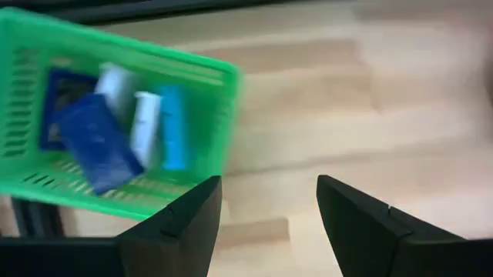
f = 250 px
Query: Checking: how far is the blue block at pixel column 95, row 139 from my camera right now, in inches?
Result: 6.3 inches
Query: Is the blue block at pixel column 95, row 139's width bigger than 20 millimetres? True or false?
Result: true
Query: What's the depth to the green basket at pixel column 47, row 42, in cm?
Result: 17.0 centimetres
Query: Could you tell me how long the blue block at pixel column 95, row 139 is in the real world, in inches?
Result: 2.3 inches
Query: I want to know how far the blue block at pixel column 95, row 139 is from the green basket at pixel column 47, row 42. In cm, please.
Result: 7.8 centimetres
